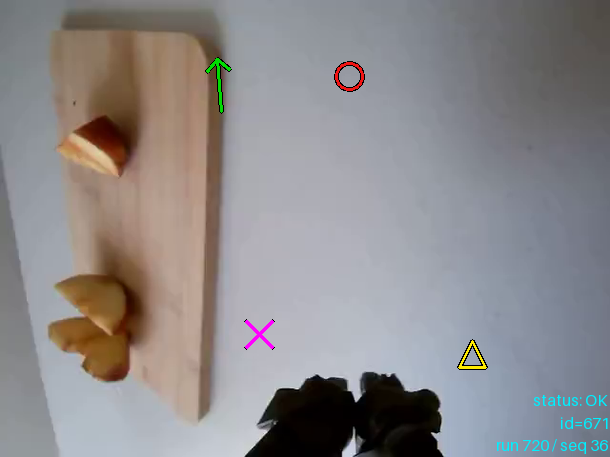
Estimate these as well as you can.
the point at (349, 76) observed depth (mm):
118
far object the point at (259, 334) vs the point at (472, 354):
point at (259, 334)
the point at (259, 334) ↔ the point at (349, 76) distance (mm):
130
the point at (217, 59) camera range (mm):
142
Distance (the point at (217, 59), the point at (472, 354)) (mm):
156
